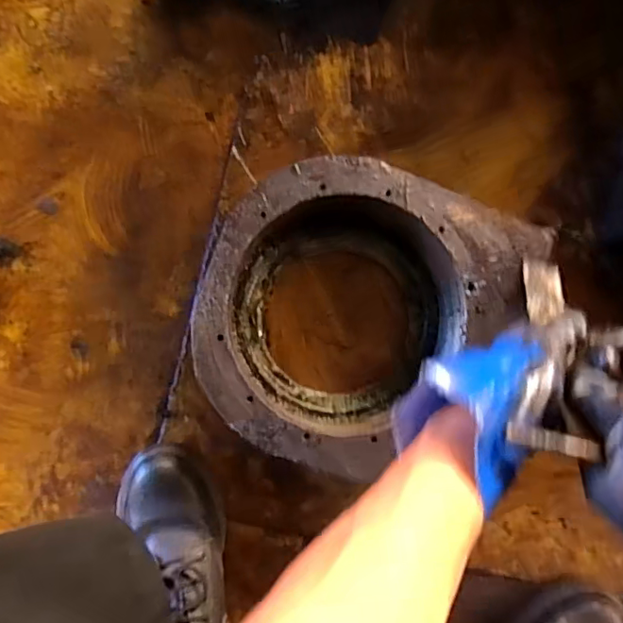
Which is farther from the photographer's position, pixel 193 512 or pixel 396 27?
pixel 396 27

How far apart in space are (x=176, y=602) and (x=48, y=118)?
0.532 metres

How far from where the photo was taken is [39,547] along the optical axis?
0.352 metres

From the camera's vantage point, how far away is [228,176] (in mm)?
634

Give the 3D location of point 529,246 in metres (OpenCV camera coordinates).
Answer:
(0.211, -0.063, 0.535)

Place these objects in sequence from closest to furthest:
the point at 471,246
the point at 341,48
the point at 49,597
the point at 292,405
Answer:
the point at 49,597, the point at 471,246, the point at 292,405, the point at 341,48

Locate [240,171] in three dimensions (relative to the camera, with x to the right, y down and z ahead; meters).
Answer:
(-0.082, -0.161, 0.633)

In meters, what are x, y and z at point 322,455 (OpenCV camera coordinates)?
(0.010, 0.132, 0.504)

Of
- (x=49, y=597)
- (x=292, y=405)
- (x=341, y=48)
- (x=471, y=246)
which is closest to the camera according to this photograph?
(x=49, y=597)

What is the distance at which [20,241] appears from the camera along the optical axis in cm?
61.5

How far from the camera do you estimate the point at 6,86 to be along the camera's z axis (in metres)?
0.623

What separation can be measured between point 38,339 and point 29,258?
9.1 cm

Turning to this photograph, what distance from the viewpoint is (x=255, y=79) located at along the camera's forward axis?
2.110 feet

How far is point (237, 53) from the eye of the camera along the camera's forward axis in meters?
0.641

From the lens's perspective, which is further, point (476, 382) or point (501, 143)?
point (501, 143)

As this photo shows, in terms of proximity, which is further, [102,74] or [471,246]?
[102,74]

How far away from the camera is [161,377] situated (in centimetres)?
62.0

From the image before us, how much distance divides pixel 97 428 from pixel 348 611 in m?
0.412

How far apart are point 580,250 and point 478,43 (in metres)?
0.279

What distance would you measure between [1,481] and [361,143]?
551 millimetres

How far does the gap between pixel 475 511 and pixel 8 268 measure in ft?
1.784

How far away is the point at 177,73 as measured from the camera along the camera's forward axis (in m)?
0.639

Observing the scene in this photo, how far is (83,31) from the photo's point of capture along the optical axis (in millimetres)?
633
